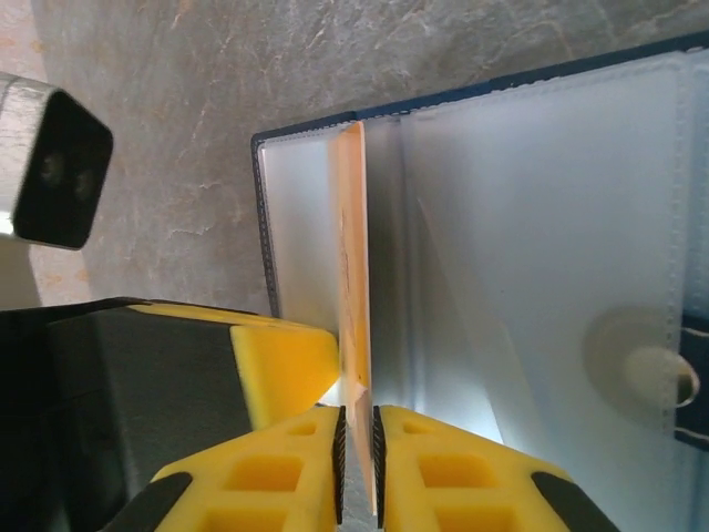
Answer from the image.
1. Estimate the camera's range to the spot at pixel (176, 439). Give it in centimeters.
11.2cm.
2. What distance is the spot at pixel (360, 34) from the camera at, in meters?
0.122m.
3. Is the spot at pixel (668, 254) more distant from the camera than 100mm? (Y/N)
N.
